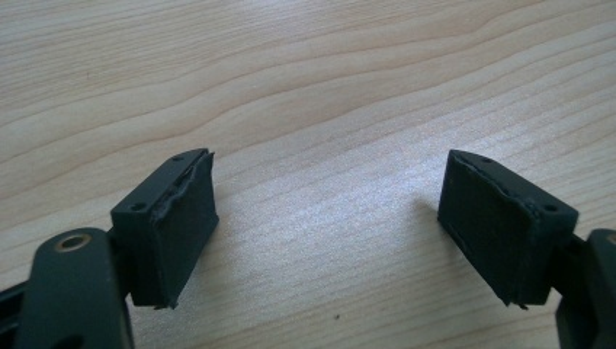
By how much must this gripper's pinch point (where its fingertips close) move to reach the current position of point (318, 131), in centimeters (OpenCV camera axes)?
(-0.1, -1.2, 1.2)

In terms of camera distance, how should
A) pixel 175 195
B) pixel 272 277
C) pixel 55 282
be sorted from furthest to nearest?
pixel 272 277 → pixel 175 195 → pixel 55 282

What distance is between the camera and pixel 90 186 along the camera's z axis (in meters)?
0.110

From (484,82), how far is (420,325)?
0.100 m

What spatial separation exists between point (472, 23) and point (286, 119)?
10.0 cm

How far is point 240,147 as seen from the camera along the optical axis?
117mm

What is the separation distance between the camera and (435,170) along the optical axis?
0.374 ft

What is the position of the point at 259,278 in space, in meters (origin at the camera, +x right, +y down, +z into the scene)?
(-0.015, 0.032, 0.098)

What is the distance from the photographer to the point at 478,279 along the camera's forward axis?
0.098 m

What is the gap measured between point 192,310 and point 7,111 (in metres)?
0.108

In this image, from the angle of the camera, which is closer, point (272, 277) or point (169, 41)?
point (272, 277)

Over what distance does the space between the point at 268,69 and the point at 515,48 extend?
4.31 inches

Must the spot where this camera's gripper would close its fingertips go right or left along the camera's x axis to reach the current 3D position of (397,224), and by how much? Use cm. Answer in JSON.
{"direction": "right", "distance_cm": 2.5}

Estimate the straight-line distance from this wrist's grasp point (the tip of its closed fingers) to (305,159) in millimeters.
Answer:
9

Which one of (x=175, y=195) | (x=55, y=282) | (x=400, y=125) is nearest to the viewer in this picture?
(x=55, y=282)

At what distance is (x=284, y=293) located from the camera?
96 millimetres

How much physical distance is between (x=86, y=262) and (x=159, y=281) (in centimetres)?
1.5

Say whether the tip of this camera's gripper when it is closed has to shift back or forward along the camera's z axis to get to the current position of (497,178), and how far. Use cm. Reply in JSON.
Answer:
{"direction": "back", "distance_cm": 3.9}

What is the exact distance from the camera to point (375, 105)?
0.125 m

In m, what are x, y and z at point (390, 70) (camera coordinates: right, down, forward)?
(0.034, -0.044, 0.133)

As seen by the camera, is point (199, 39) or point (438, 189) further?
point (199, 39)

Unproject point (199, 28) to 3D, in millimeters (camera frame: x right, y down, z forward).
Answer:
(-49, -66, 142)

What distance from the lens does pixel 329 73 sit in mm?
131

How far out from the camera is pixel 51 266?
53mm

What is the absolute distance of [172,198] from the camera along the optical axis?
69 mm

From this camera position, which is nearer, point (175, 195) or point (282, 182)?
point (175, 195)

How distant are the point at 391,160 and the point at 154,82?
0.100m
